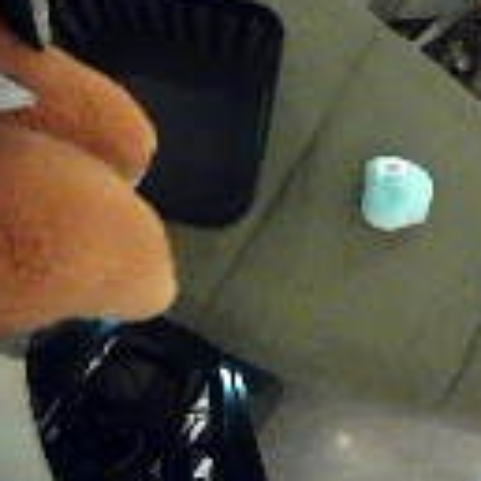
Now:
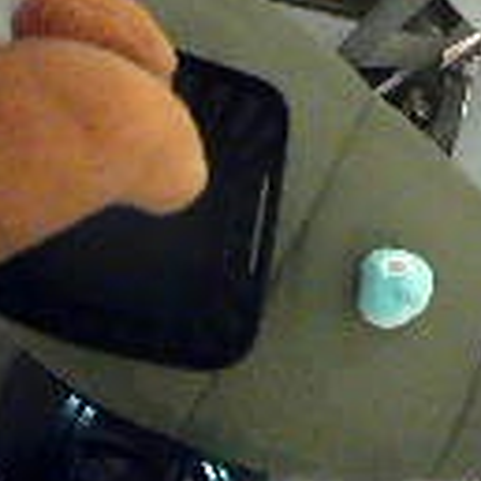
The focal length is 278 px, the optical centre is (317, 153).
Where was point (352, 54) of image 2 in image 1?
[385, 6]
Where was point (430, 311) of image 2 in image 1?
[432, 220]
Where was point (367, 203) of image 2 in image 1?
[371, 119]
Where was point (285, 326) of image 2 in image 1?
[291, 222]
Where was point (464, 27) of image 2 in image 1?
out of view
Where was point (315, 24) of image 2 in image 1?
out of view
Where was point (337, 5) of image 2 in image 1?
out of view
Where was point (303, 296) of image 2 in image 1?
[308, 197]
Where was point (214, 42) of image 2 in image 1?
out of view
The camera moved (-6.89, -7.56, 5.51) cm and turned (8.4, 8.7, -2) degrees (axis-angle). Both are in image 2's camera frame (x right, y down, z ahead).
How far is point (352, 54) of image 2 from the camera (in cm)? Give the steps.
Match in image 1: (385, 6)
Lens distortion: too large to triangulate
Depth: about 561.8 cm
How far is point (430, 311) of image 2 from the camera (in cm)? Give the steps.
Match in image 1: (432, 220)
Lens distortion: too large to triangulate
Depth: about 49.3 cm
